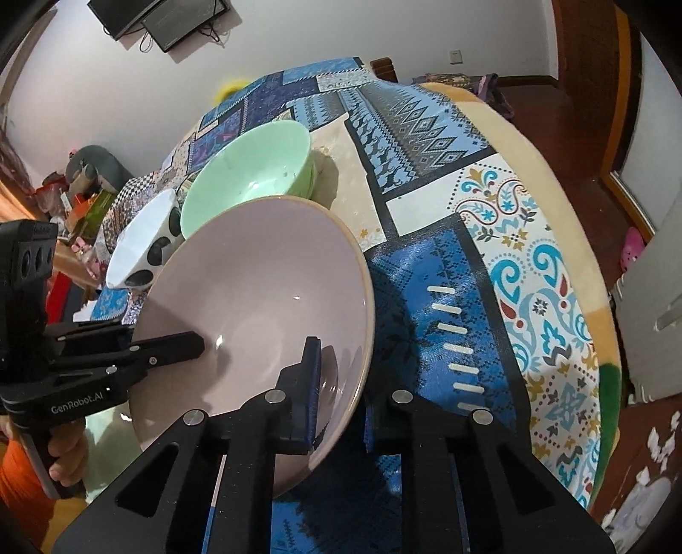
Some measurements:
- How much distance separates the camera from the spot at pixel (456, 232) (mm)?
- Roughly 130 mm
- What is the true 3D distance from the spot at pixel (333, 468) to the spot at pixel (319, 164) (mm)?
- Roughly 240 mm
- how far away is the spot at pixel (319, 164) from the camera in this shot
Measure in mm.
- Roughly 234 mm
